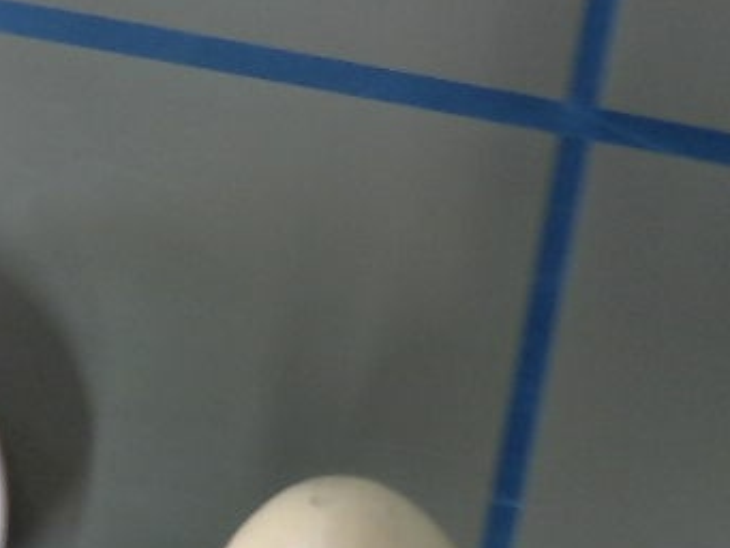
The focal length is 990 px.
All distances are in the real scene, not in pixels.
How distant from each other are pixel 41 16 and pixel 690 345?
0.704 feet

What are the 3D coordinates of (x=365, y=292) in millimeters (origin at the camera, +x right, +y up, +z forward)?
(0, -5, 295)

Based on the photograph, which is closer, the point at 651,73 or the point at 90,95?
the point at 90,95

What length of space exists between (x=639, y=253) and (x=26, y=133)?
0.603 feet

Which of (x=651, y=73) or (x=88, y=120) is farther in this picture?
(x=651, y=73)

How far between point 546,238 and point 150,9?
0.440 feet

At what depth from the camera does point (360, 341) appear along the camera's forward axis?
0.294 metres

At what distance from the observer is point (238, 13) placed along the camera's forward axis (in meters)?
0.295

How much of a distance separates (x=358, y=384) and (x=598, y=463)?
0.076 metres

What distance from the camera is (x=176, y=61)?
0.956 feet

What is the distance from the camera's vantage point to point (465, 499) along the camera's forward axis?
0.970ft

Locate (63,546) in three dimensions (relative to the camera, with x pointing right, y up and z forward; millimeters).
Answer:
(-88, -80, 278)

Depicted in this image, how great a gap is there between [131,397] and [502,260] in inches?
4.60

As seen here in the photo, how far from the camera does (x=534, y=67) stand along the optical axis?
306 millimetres

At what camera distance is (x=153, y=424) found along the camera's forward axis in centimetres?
28.4

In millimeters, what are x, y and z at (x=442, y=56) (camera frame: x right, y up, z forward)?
(22, 63, 302)

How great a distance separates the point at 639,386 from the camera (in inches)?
12.00

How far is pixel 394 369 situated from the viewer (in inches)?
11.61

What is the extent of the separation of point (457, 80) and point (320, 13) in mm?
45

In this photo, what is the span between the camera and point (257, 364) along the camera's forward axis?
0.949 feet
